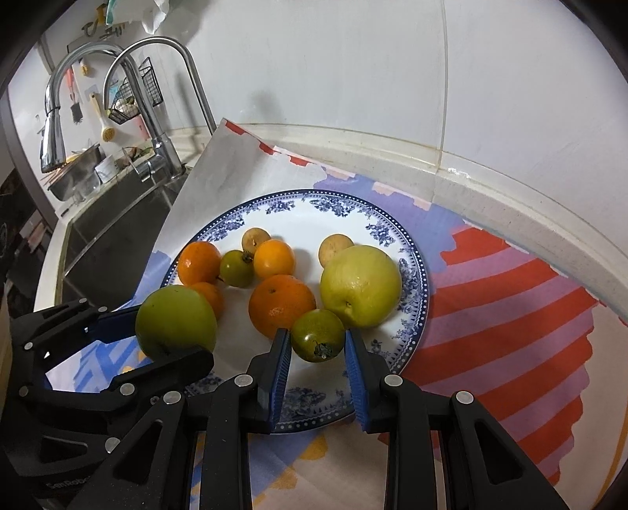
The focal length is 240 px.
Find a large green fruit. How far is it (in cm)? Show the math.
Location: (360, 282)
Opposite edges: (330, 259), (391, 311)
Size in the image = sqrt((391 - 330)**2 + (311 - 259)**2) = 80 px
True size ~ 4.6 cm
Distance = focal length * true size / size in the image = 240 * 4.6 / 80 = 13.8 cm
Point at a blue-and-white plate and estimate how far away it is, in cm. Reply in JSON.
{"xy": [299, 216], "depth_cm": 22.7}
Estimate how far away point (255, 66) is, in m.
0.22
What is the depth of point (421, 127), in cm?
17.7
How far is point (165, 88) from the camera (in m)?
0.38
